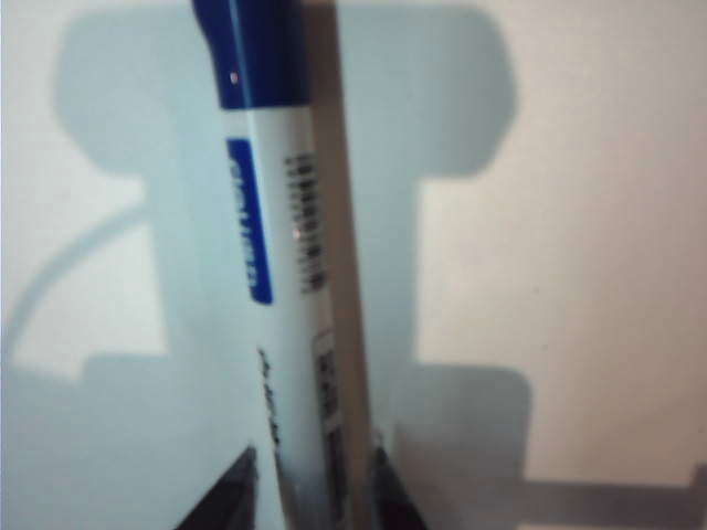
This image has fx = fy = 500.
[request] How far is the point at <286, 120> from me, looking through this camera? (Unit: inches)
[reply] It's roughly 3.2 in from the lens.
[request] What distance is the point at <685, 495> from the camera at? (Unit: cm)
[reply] Roughly 11.1 cm from the viewpoint.
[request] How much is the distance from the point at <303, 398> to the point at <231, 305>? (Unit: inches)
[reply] 1.0 in or so.
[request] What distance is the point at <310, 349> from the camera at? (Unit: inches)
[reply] Somewhere near 3.6 in.
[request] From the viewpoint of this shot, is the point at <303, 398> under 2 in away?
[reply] No
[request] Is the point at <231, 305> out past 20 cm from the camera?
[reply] No
